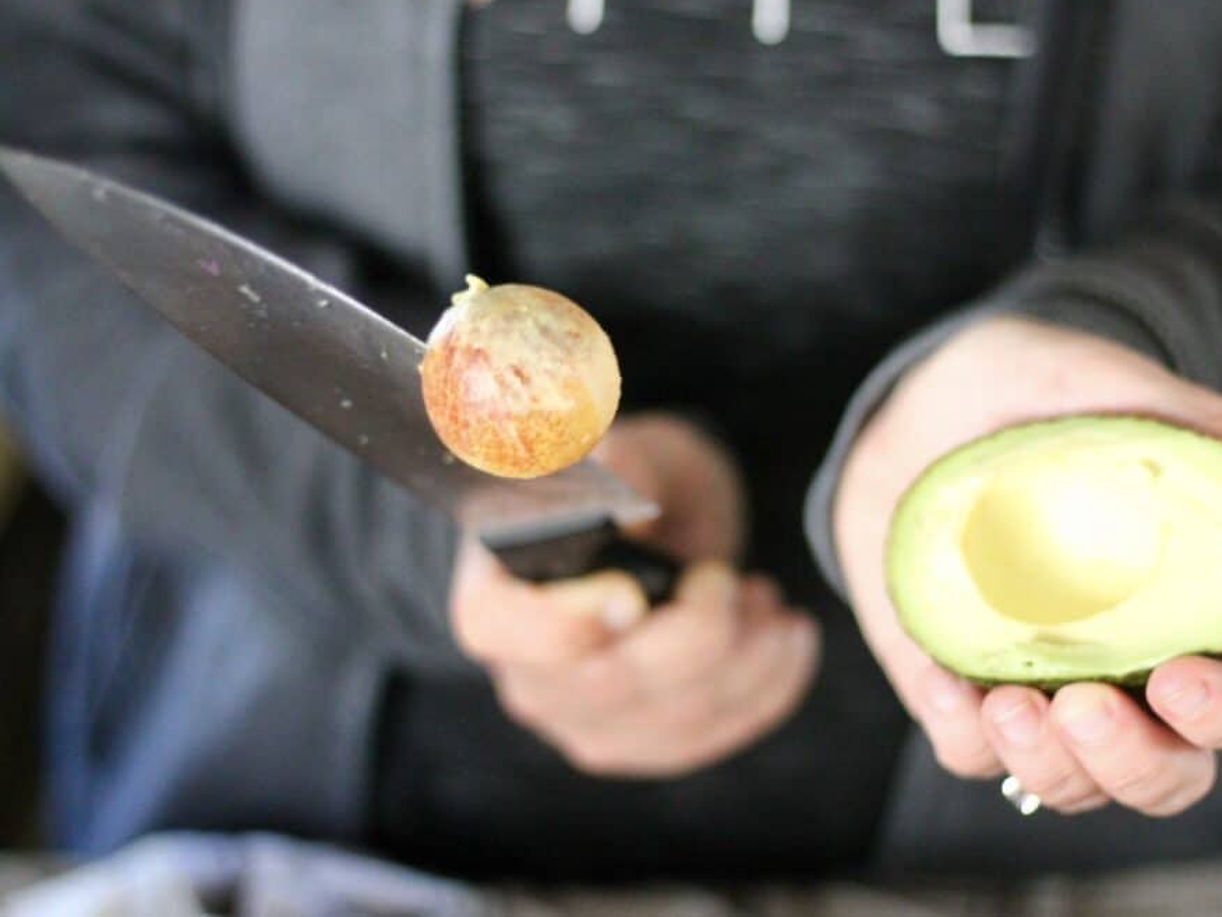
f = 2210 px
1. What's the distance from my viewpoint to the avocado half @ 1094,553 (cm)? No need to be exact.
approx. 50 cm
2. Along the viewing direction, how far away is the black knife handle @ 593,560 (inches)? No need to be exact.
approx. 24 in
